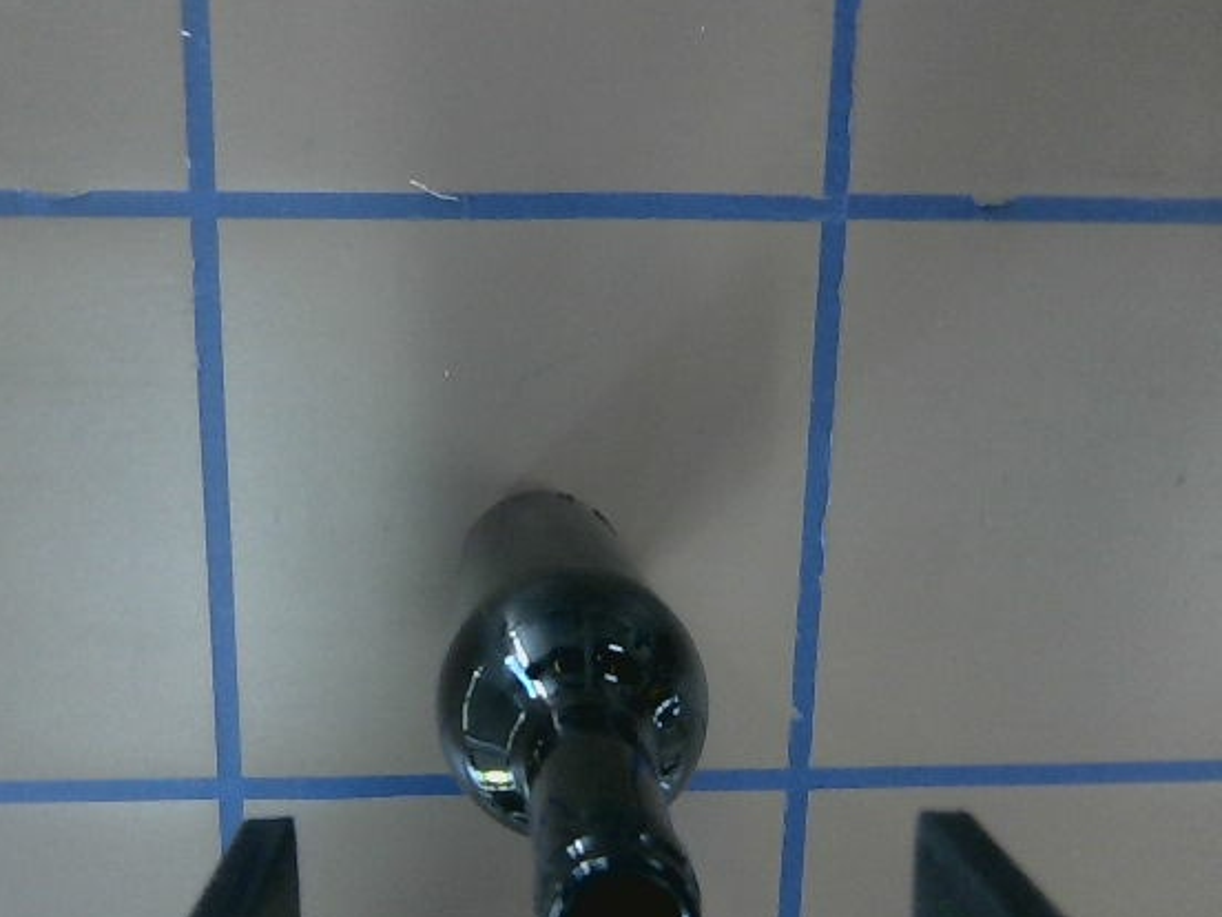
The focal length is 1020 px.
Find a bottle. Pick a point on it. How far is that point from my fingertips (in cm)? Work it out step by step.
Where the fingertips would meet: pixel (598, 841), depth ≈ 16.0 cm
Bottle: pixel (570, 678), depth ≈ 25.2 cm
Ahead = object depth - fingertip depth = 25.2 - 16.0 = 9.2 cm
Right of the fingertips ≈ 0.0 cm
Down from the fingertips ≈ -0.7 cm
Total distance = sqrt(ahead^2 + right^2 + down^2) = sqrt(9.2^2 + 0.0^2 + (-0.7)^2) = 9.2 cm
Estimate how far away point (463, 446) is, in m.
0.409
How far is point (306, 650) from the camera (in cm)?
42.2
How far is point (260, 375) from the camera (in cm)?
40.1
